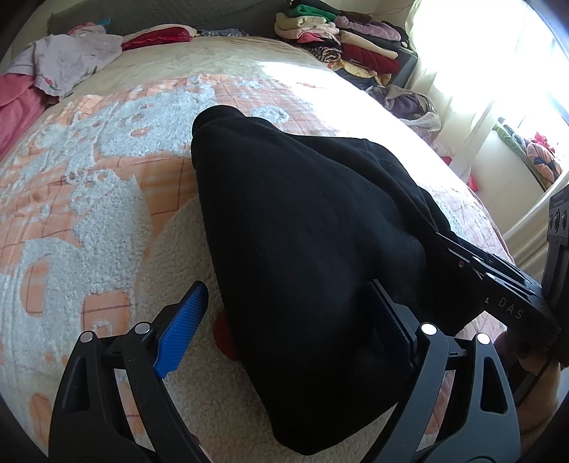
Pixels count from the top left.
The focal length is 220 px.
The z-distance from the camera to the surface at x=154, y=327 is 2.7 in.
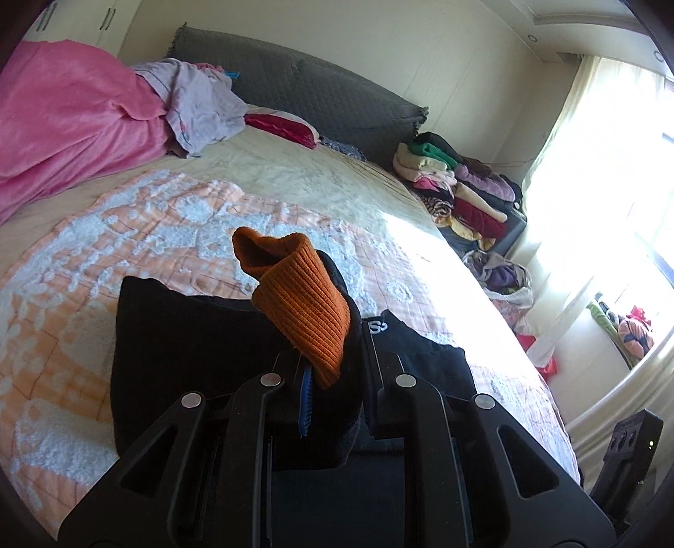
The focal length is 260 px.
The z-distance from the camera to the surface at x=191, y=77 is 21.4 in.
